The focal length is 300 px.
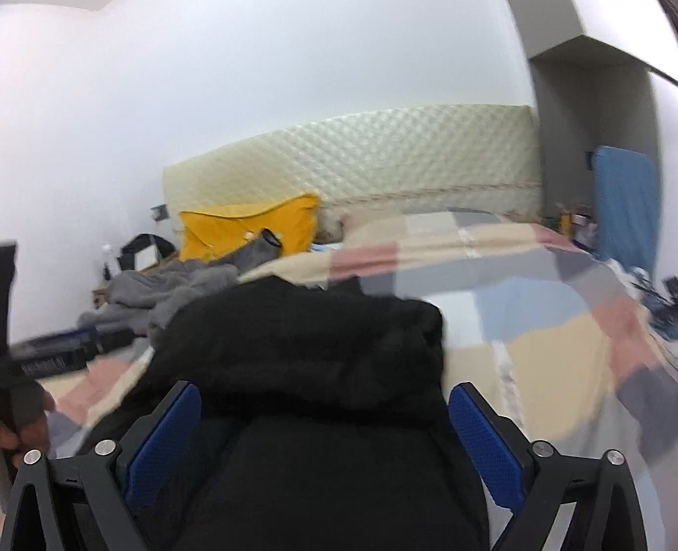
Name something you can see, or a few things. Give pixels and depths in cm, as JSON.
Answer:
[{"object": "yellow pillow", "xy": [246, 230], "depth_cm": 115.1}, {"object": "patchwork quilt", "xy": [546, 333], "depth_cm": 44.4}, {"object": "black coat", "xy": [315, 362], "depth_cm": 34.4}]

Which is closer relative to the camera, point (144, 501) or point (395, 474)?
point (144, 501)

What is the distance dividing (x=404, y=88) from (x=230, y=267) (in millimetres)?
976

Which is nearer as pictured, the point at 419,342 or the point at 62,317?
the point at 419,342

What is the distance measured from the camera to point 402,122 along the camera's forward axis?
1.047 meters

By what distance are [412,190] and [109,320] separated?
3.778ft

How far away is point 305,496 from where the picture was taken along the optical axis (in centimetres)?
21.7

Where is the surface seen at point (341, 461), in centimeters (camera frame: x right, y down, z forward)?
(0.5, 18.3, 25.9)

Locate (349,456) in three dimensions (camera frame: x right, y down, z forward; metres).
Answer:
(0.013, 0.181, 0.266)

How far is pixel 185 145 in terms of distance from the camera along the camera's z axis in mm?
1281

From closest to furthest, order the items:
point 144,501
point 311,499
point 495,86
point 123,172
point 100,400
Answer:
point 144,501, point 311,499, point 100,400, point 495,86, point 123,172

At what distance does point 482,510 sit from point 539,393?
218mm

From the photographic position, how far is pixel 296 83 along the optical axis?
110.8cm

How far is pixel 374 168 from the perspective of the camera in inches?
44.50

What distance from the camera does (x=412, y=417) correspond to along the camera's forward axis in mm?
305

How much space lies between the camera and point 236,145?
46.48 inches

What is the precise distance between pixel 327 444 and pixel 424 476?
0.108m

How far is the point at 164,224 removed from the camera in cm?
147.8
